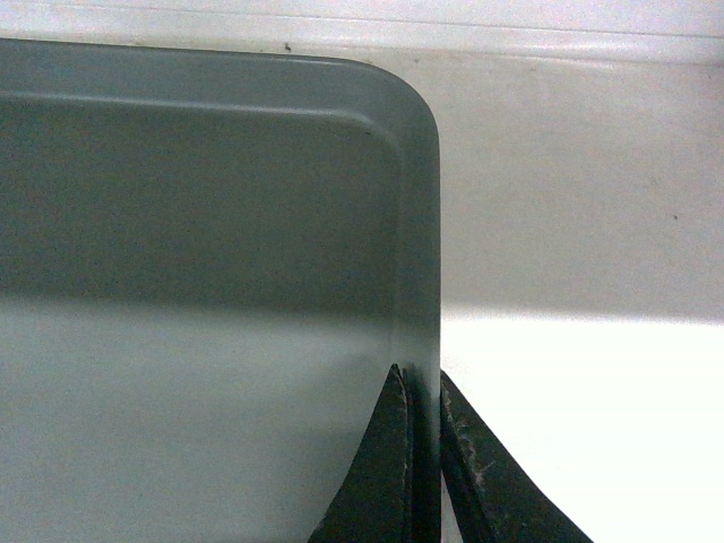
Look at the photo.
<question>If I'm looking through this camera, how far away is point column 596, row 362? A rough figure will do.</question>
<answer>about 208 mm</answer>
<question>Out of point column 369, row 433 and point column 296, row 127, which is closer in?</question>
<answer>point column 369, row 433</answer>
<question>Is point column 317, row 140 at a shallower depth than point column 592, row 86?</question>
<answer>yes</answer>
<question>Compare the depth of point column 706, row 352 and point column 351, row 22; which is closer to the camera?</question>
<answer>point column 706, row 352</answer>
